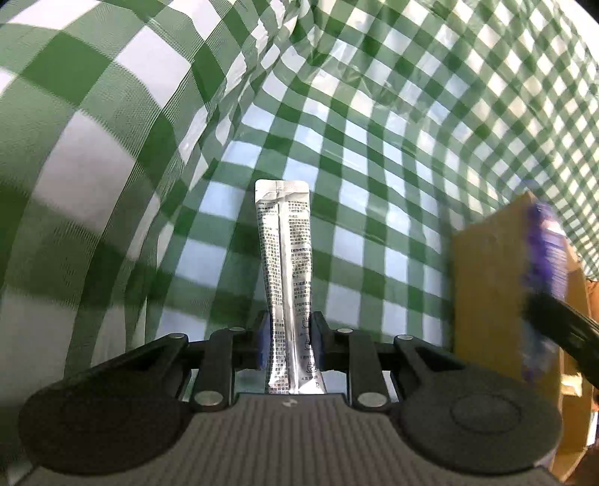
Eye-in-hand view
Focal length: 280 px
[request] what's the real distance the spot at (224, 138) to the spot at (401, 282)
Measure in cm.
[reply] 21.7 cm
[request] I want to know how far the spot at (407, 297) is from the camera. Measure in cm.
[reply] 26.3 cm
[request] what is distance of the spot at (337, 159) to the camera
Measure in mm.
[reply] 296 mm
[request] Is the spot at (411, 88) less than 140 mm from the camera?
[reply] no
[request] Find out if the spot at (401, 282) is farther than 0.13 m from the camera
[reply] yes
